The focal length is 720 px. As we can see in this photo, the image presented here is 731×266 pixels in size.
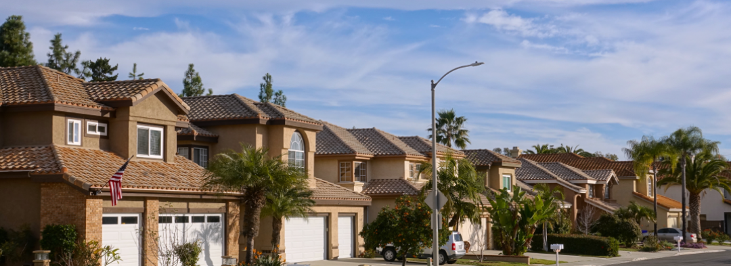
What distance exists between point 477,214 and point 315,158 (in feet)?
30.6

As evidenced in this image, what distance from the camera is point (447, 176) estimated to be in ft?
109

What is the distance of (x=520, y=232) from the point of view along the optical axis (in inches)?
1366

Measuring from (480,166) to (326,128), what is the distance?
11740mm

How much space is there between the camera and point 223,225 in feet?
86.8

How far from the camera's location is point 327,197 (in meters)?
31.7

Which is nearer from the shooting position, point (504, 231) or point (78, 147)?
point (78, 147)

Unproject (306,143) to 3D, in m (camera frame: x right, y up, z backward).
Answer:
(-2.69, -0.50, -32.88)

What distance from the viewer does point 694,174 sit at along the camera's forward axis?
56438mm

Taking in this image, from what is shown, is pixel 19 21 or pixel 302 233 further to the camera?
pixel 19 21

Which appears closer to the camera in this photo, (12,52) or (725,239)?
(12,52)

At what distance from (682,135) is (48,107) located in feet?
151

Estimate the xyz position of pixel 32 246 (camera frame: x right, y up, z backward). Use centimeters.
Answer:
(-965, -328, -2077)

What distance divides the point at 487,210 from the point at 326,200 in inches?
377

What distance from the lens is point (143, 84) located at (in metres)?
26.5

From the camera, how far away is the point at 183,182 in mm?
24547

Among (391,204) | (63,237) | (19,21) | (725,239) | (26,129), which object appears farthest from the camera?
(725,239)

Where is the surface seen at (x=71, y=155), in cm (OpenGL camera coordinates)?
(-939, -71, -2284)

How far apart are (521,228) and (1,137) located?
23.0m

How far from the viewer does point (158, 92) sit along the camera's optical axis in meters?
26.7

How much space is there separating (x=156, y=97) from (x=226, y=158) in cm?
468

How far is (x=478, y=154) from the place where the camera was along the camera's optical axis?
159 ft

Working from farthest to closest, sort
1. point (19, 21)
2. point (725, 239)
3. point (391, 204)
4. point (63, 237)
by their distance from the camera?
point (725, 239), point (19, 21), point (391, 204), point (63, 237)
